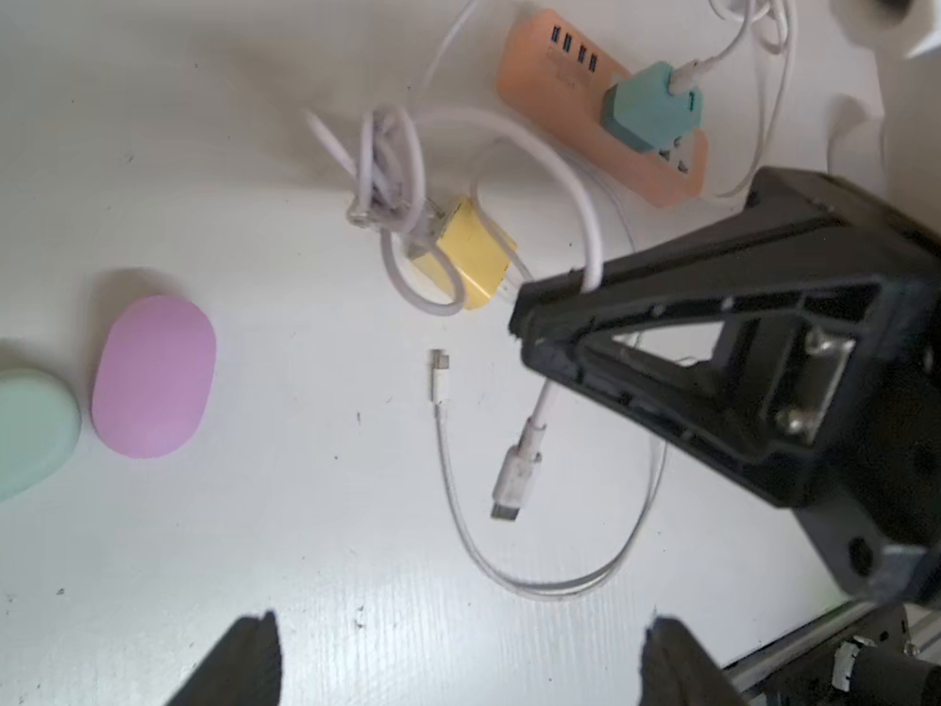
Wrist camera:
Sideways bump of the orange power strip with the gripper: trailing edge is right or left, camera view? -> left
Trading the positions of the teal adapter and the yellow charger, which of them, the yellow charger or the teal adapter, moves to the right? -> the yellow charger
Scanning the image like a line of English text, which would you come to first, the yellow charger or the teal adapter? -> the yellow charger
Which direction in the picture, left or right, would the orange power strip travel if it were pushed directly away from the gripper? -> right
